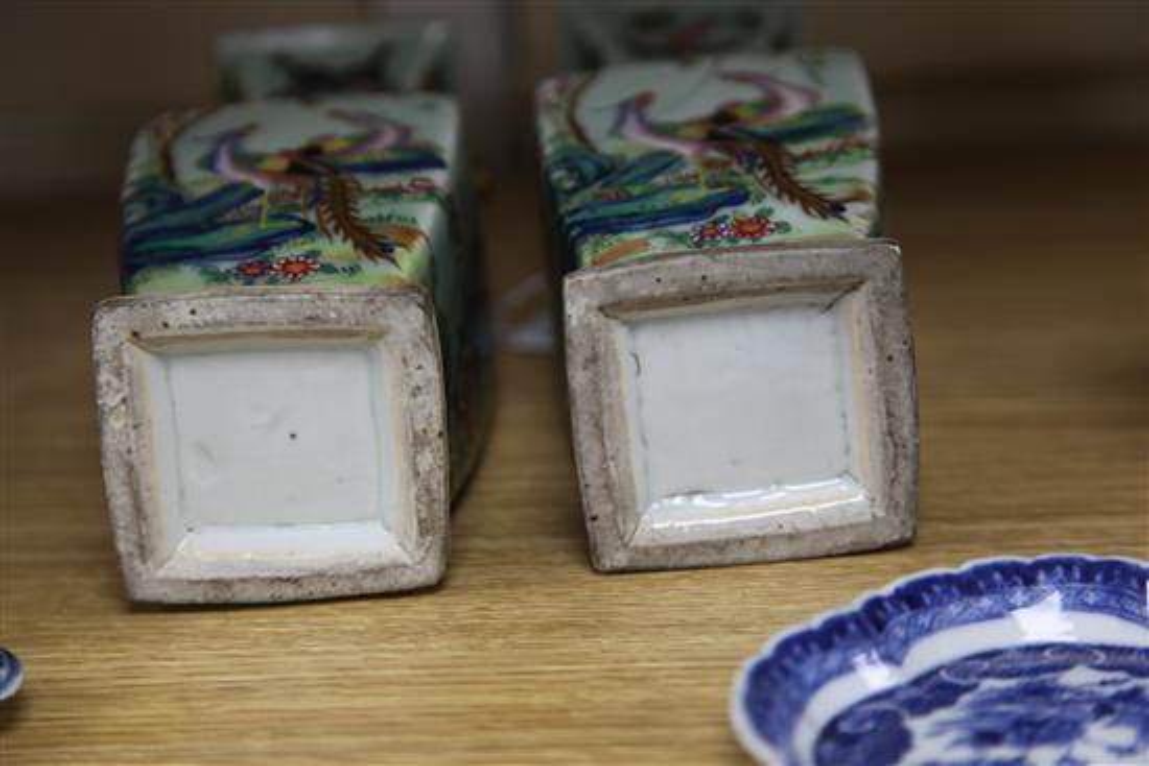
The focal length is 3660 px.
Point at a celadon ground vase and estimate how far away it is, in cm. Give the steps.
Position in the image: (291, 349)
Edges: (258, 600), (329, 99)
Apparent span = sqrt((329 - 258)^2 + (600 - 99)^2) = 506 px
Physical span ≈ 11.9 cm
Distance from the camera = focal length * physical span / apparent span = 3660 * 11.9 / 506 = 86.1 cm
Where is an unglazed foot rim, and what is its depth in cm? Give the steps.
Position in the image: (266, 424)
Edges: (103, 420), (446, 462)
Apparent span = sqrt((446 - 103)^2 + (462 - 420)^2) = 346 px
Physical span ≈ 8.1 cm
Distance from the camera = focal length * physical span / apparent span = 3660 * 8.1 / 346 = 85.7 cm
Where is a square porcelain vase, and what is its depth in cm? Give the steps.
Position in the image: (730, 309)
Edges: (696, 59), (763, 560)
Apparent span = sqrt((763 - 696)^2 + (560 - 59)^2) = 505 px
Physical span ≈ 12.0 cm
Distance from the camera = focal length * physical span / apparent span = 3660 * 12.0 / 505 = 87.0 cm
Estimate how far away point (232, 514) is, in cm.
86.2
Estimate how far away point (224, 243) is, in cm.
87.5
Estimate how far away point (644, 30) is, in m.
1.060
